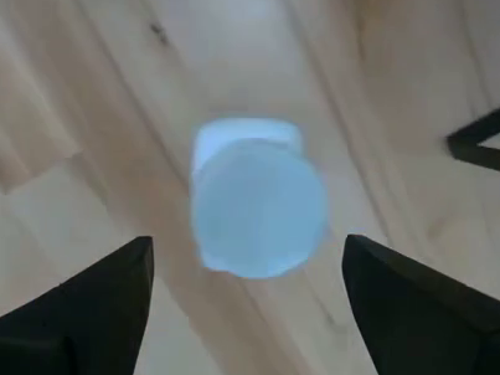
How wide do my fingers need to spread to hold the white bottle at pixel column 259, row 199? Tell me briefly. 3.7cm or so.
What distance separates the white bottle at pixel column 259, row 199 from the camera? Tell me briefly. It's about 11.2cm away.
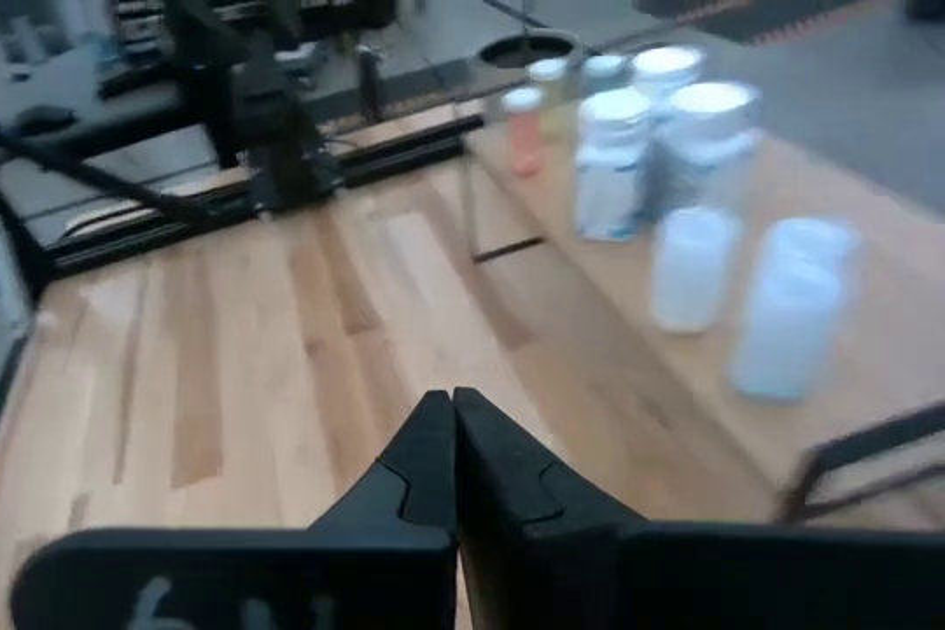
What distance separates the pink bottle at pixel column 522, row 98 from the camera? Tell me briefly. It's about 42.5cm away.
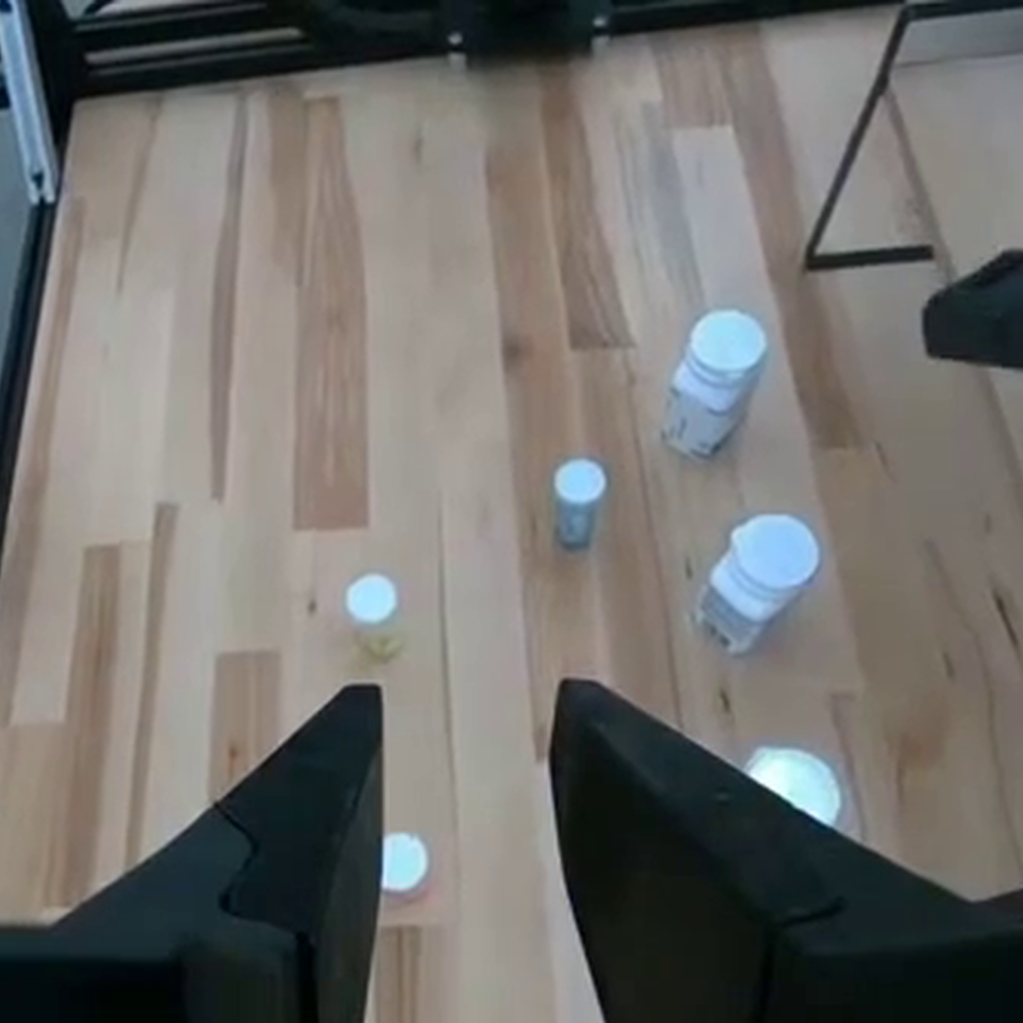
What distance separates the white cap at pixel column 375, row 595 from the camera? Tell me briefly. It's about 51.4cm away.
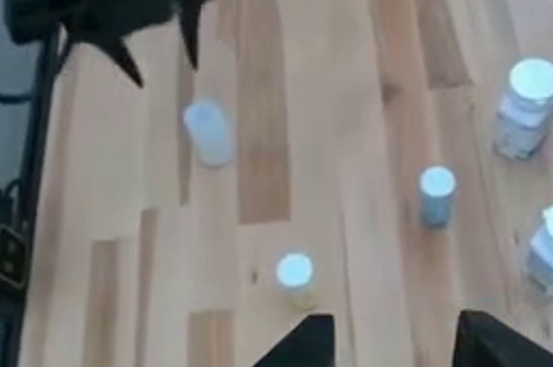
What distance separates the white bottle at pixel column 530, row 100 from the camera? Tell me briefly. It's about 53.1cm away.
